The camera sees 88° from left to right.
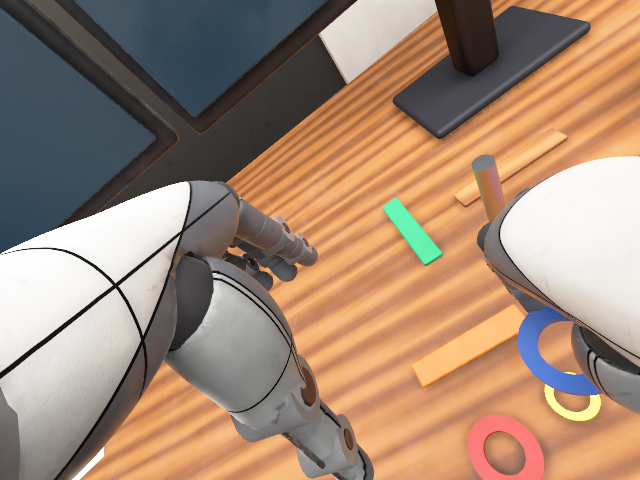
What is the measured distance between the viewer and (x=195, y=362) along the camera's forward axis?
8.2 cm

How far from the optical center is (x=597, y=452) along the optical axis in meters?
0.290

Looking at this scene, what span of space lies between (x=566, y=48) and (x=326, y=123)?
1.535ft

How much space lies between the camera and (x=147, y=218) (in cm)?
8.3

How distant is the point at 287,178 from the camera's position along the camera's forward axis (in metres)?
0.771

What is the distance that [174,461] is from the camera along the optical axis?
0.528m

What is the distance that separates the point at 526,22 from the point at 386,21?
143.2cm

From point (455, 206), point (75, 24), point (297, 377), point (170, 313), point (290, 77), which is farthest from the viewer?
point (290, 77)

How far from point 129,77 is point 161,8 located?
1.577m

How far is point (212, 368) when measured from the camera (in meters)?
0.084

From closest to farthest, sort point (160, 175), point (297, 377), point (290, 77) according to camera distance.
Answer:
point (297, 377), point (290, 77), point (160, 175)

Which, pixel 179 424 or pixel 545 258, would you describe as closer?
pixel 545 258

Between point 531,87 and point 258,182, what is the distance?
0.587 m

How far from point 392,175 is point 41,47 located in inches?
20.88

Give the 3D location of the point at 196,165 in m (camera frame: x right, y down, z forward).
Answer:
(-0.769, -0.464, 2.064)

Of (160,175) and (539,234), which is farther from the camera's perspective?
(160,175)

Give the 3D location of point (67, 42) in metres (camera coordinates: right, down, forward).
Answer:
(-0.333, -0.260, 0.437)

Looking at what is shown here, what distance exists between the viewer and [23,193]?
20.77 inches

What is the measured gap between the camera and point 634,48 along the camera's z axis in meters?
0.469

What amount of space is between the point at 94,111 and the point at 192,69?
0.169m

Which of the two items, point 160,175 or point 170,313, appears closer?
point 170,313

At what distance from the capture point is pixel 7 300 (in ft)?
0.167

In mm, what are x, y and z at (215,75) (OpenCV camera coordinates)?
(-144, -226, 456)
